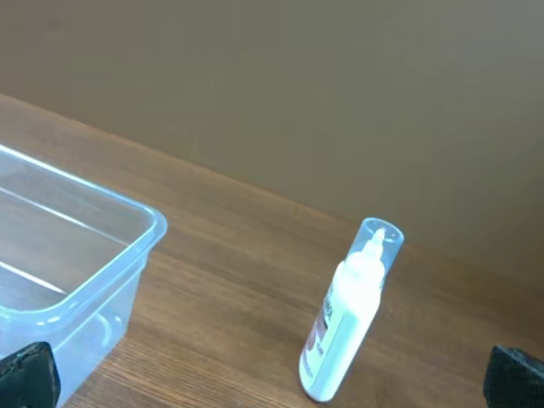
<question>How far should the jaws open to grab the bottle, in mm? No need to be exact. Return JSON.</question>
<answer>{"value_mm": 36}</answer>
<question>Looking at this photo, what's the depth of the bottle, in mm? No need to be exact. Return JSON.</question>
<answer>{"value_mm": 297}</answer>
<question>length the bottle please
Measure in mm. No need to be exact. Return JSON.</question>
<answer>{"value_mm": 141}</answer>
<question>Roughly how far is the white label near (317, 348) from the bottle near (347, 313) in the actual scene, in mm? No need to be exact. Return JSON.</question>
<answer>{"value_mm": 45}</answer>
